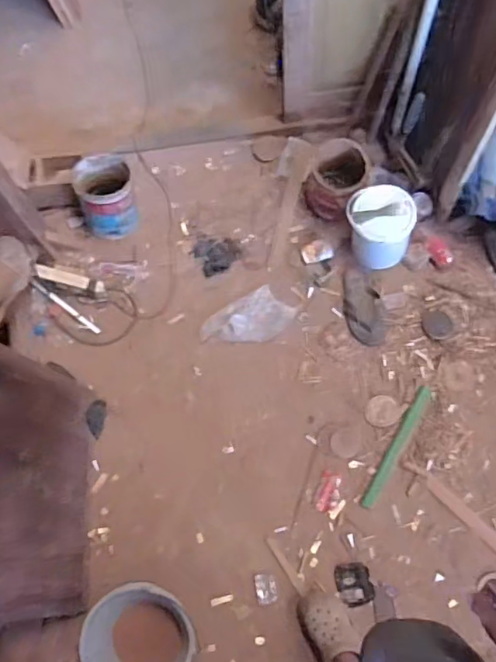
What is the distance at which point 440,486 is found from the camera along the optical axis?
1.513 m

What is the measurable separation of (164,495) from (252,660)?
1.642 ft

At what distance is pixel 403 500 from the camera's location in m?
1.502

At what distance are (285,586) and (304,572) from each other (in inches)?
2.52

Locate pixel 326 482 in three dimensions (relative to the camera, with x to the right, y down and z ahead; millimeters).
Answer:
(225, 434, 1539)

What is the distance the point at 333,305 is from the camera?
1785mm

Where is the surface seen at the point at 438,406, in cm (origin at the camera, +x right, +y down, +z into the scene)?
(56.4, 22.6, 161.2)

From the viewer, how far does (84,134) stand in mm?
2459

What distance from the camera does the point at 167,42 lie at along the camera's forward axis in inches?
98.98

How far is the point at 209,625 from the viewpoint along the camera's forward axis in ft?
4.650

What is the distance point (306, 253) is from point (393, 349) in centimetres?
43.1

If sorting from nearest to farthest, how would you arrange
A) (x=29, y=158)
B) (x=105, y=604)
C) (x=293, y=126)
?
(x=105, y=604) < (x=29, y=158) < (x=293, y=126)

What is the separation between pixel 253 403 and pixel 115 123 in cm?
150.2

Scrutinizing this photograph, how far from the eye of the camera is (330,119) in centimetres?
201.4

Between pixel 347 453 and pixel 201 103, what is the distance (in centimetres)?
162.9

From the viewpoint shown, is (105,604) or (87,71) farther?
(87,71)

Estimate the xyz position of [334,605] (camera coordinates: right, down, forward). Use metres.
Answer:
(0.223, 0.711, 1.363)

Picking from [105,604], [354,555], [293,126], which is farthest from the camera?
[293,126]

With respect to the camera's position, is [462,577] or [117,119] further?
[117,119]

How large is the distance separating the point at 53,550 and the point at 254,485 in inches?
21.99

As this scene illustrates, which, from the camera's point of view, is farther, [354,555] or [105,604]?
[354,555]

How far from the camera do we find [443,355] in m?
1.692

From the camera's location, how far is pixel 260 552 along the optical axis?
4.809 ft
